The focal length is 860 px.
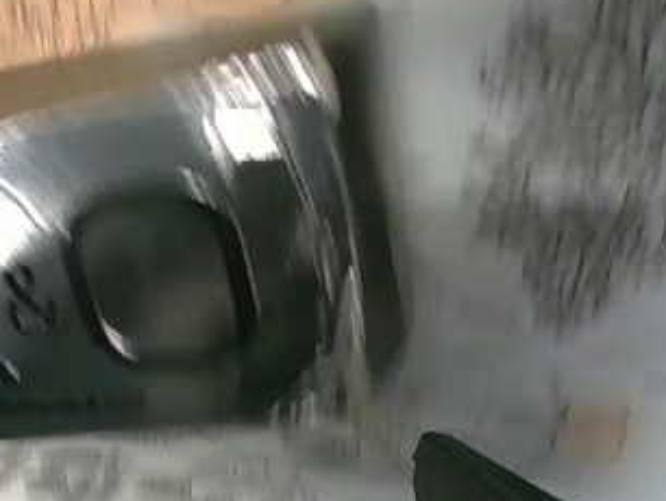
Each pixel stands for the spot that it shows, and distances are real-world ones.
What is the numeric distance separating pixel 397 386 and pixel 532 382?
22mm

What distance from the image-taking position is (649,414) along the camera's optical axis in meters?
0.146

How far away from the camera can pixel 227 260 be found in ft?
0.356

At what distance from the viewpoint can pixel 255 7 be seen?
13.2cm

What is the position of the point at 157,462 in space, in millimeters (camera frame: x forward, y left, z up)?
(167, 35, -43)

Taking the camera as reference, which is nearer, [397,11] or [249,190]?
[249,190]

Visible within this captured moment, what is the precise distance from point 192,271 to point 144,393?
0.80 inches

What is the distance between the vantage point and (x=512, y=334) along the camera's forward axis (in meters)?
0.145

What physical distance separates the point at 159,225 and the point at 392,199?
0.045 m

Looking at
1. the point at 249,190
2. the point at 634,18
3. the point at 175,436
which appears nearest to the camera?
the point at 249,190

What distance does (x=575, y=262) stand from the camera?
0.457ft

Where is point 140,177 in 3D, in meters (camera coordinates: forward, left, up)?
(0.106, 0.024, 0.009)

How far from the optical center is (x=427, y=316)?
5.76 inches

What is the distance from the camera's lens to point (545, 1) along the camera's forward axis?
0.127m

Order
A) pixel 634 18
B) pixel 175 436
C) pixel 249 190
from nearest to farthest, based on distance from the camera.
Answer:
pixel 249 190, pixel 634 18, pixel 175 436

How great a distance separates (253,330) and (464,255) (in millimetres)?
44

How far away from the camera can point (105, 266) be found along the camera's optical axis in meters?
0.110

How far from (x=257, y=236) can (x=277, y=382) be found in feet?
0.068

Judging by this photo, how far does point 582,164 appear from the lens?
134mm

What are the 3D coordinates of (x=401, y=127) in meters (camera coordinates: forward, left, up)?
(0.136, -0.010, 0.018)

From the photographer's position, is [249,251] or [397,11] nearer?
[249,251]
